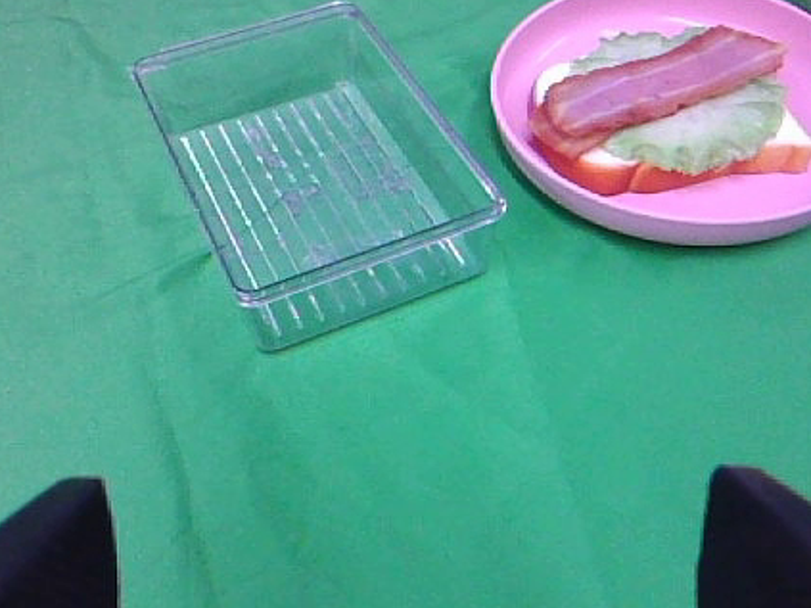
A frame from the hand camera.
1. Please report the left/right offset of the bacon from the gripper. Give it in centimeters.
10.4 cm to the right
2. Is the white bread slice at 597,169 beyond where the jaws end up after a 59 cm advance along their pointing direction? Yes or no?
No
3. In which direction and by how much should the end effector translate sideways to align with the white bread slice at 597,169 (centimeters)?
10.6 cm to the right
4. Along the gripper's pointing direction, how far is the fingertip plane from the bacon (centimeters)?
~40.2 cm
